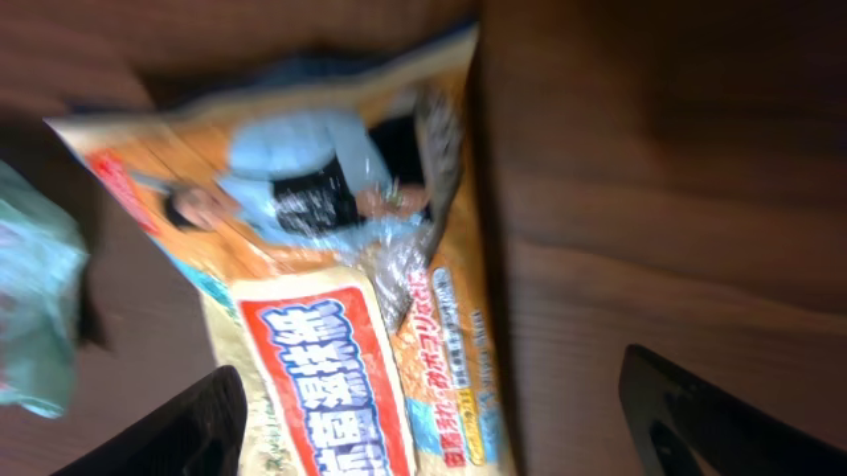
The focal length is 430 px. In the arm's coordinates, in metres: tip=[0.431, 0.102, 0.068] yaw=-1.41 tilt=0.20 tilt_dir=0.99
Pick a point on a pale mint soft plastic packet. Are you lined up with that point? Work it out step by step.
Pale mint soft plastic packet: pixel (43, 246)
Spot straight below the gripper: (440, 305)
Offset right in the picture ≈ -0.157 m
Offset up in the picture ≈ 0.009 m
Picture right, in the arm's axes = (cos(yaw), sin(yaw)) = (cos(-1.41), sin(-1.41)) = (0.160, -0.987)
Picture up, in the arm's axes = (-sin(yaw), cos(yaw)) = (0.987, 0.160)
Move = offset right × picture right + offset up × picture up = -0.157 × (0.160, -0.987) + 0.009 × (0.987, 0.160) = (-0.016, 0.156) m
Target = tip + move = (0.431, 0.102) + (-0.016, 0.156) = (0.415, 0.258) m
Distance to move = √((-0.016)² + 0.156²) = 0.157 m
Lined up (within 0.02 m)? 0.157 ≥ 0.02, so no
